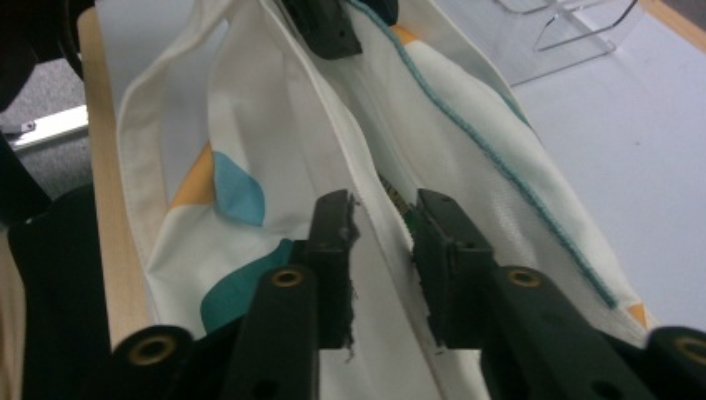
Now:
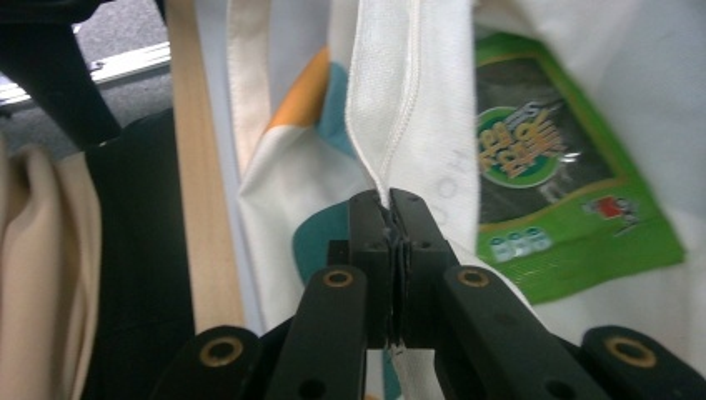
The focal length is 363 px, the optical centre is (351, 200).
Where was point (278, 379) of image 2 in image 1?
on the gripper
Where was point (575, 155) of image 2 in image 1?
hidden
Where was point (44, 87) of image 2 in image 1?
out of view
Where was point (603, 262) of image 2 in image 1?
hidden
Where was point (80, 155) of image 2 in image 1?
[4, 236]
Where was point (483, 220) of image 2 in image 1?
hidden
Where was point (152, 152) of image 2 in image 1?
[80, 226]
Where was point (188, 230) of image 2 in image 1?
[110, 308]
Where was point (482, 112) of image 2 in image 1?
hidden
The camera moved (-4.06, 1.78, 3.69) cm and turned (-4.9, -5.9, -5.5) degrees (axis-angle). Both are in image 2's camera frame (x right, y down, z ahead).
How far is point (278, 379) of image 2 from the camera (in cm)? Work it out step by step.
In image 1: it moves with the camera, so can't triangulate
Estimated depth ≈ 4.9 cm
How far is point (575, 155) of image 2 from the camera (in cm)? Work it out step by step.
In image 1: hidden, so can't triangulate
Estimated depth ≈ 18.7 cm
